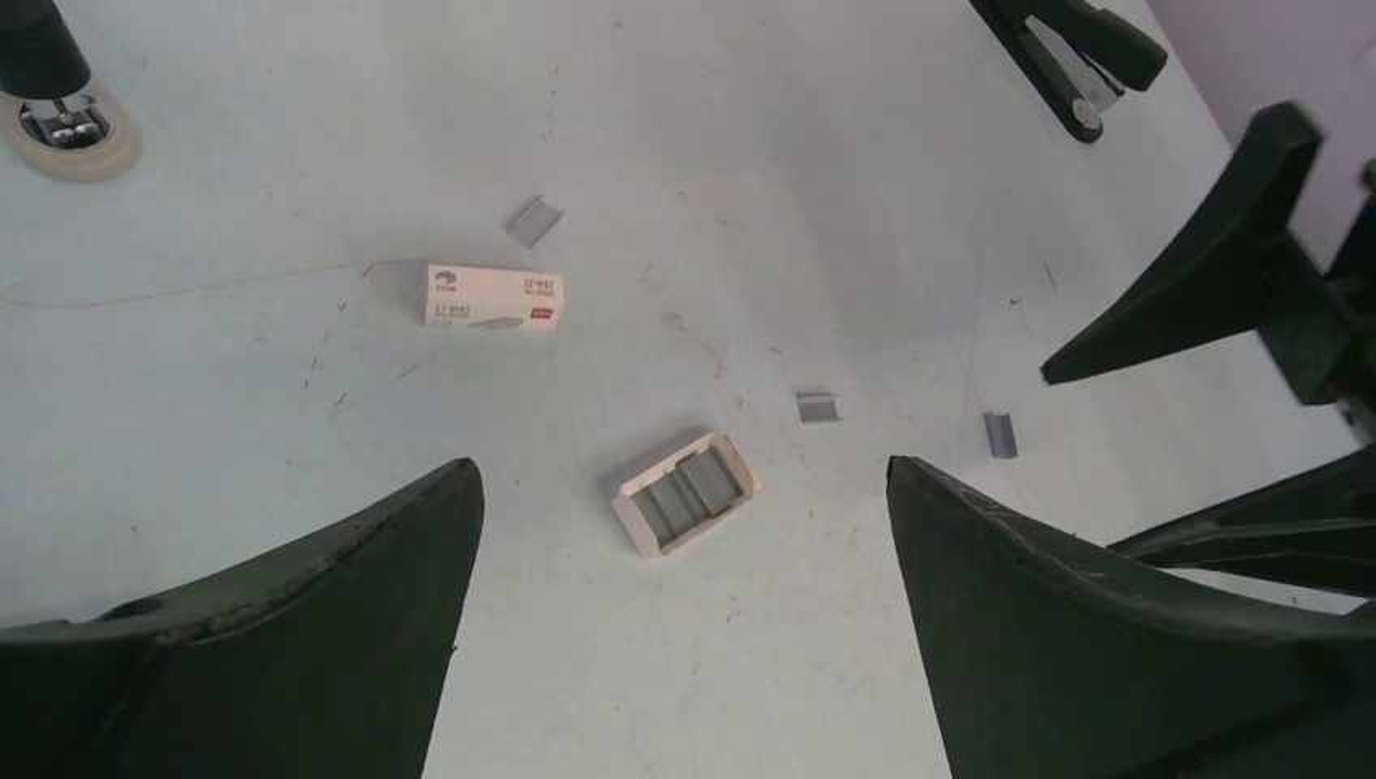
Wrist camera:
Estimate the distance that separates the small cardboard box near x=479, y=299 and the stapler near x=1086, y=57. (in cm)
51.0
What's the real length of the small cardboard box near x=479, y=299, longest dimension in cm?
5.3
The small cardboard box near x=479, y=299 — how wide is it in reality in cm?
2.5
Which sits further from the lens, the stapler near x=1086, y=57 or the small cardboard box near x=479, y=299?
stapler
